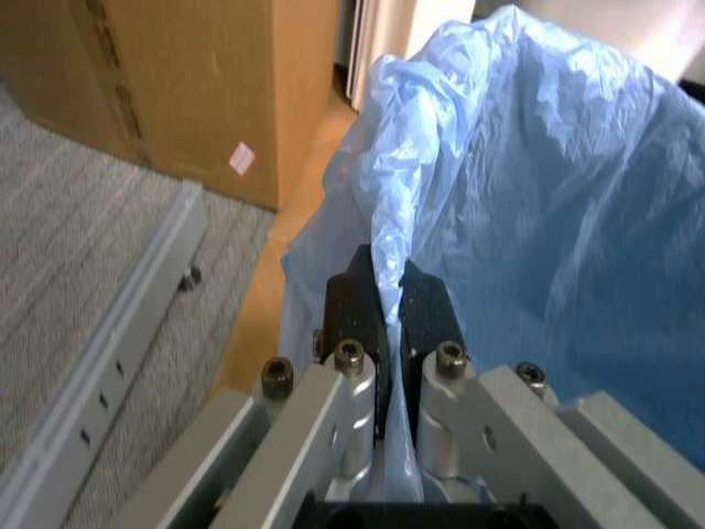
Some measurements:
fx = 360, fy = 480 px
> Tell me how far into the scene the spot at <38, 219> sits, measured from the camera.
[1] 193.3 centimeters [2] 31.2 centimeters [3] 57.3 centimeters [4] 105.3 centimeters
3
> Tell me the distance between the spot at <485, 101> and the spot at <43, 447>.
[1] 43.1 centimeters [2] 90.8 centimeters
1
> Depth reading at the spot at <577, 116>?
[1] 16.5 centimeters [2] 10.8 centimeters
1
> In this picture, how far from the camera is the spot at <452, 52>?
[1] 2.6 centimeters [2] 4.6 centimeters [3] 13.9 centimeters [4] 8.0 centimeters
3
